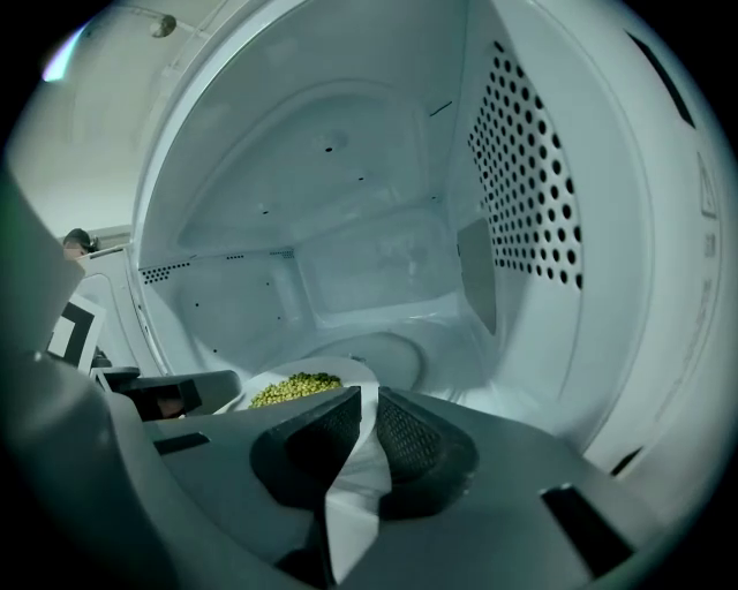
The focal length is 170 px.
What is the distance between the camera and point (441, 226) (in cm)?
23.7

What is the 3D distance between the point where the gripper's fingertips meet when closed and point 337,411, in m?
0.030

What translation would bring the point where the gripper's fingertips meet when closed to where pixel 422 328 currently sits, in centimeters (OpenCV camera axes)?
(8.2, -1.1, 13.2)

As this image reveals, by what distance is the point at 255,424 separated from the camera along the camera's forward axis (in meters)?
0.052

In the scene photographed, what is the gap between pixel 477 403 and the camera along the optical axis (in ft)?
0.335

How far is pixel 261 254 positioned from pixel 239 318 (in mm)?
110

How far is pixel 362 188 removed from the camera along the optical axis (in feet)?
0.591

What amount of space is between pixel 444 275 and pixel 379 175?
0.569 feet

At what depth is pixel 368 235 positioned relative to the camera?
0.908ft

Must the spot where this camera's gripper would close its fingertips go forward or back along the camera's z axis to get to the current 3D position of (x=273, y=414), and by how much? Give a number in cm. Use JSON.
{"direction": "back", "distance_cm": 4.3}

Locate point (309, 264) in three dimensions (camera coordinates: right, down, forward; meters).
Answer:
(-0.118, -0.068, 0.329)

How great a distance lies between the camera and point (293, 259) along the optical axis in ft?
1.069

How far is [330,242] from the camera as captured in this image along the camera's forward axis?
30.1cm

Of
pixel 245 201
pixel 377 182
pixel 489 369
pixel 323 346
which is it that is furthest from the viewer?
pixel 323 346

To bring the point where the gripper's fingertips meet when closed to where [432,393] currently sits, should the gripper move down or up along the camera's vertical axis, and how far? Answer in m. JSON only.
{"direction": "down", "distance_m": 0.023}

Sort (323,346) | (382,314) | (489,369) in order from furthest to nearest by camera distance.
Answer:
(382,314), (323,346), (489,369)

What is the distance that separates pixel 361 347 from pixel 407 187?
0.702ft

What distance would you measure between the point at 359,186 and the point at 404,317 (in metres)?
0.209

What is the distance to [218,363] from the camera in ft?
0.592

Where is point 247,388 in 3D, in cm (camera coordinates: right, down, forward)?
(-12.7, 9.3, 14.8)

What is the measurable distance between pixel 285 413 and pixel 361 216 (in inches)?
10.01

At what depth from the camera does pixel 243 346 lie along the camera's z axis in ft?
0.732

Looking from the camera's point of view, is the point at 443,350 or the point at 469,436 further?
the point at 443,350

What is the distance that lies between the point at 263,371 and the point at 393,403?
0.707 feet

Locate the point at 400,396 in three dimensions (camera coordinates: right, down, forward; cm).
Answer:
(1.8, 5.7, 9.2)

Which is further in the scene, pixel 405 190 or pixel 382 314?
pixel 382 314
